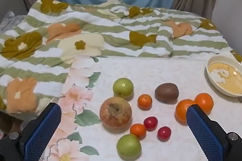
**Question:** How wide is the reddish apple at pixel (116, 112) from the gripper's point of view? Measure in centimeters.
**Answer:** 6.9cm

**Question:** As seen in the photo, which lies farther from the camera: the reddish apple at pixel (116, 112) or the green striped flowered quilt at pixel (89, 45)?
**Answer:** the green striped flowered quilt

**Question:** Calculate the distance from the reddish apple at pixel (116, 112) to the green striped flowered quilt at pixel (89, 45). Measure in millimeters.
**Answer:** 619mm

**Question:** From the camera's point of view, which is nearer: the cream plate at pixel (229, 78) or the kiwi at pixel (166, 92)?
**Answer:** the kiwi

